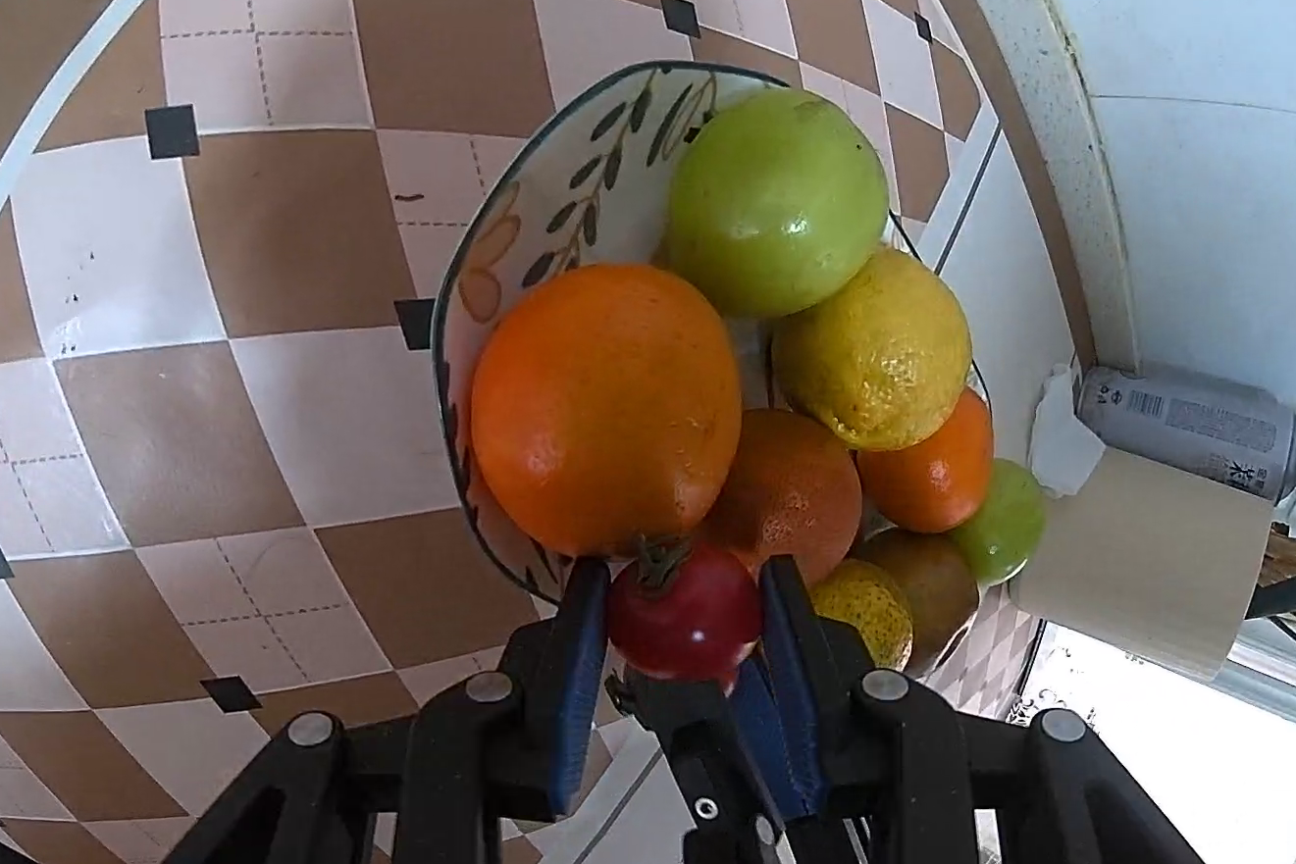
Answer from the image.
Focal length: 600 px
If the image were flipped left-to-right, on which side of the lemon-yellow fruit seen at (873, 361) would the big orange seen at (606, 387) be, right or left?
right
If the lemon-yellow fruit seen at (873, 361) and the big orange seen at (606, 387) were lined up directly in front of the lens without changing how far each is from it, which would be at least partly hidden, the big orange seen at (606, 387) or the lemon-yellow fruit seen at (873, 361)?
the lemon-yellow fruit
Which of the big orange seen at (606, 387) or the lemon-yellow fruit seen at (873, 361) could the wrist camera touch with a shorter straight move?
the big orange
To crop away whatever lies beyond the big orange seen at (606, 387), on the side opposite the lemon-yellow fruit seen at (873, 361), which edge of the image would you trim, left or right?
left
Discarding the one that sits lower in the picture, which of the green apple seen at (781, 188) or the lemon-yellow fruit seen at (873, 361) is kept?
the green apple
